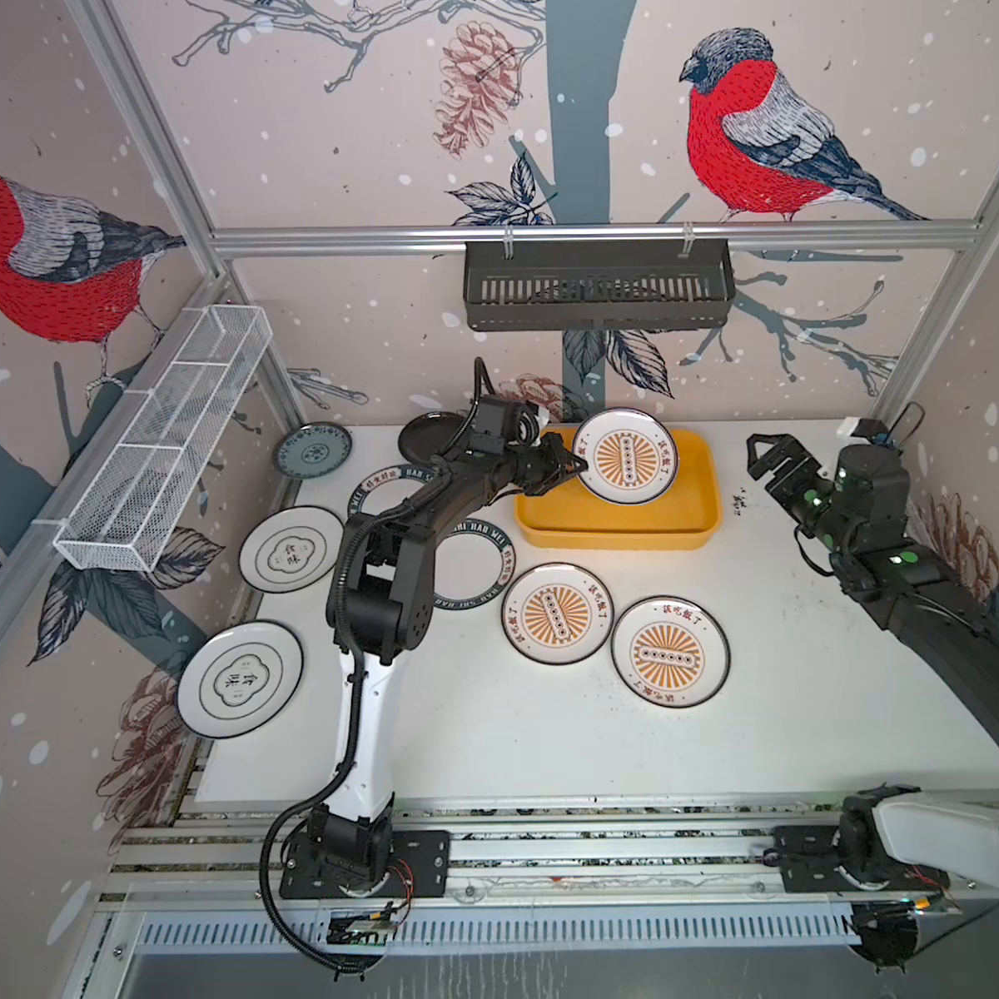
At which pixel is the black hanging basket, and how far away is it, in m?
(534, 290), 1.071 m
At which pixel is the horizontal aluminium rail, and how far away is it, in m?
(504, 233), 0.915 m
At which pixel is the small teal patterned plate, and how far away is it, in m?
(315, 448), 1.203 m
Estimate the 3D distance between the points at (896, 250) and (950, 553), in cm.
52.1
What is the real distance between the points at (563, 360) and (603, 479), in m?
0.28
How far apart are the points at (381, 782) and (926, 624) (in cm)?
56.9
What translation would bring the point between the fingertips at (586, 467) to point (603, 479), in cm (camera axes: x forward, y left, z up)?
-0.1, -2.7, -1.9
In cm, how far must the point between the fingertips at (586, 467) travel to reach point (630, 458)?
7.8
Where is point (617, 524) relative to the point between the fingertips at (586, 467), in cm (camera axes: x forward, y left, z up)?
-0.9, -5.0, -9.4
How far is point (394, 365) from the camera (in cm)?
115.1
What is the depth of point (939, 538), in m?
1.08
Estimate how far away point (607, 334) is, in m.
1.12
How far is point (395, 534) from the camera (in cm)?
62.5
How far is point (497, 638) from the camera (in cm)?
94.4
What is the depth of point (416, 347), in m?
1.12
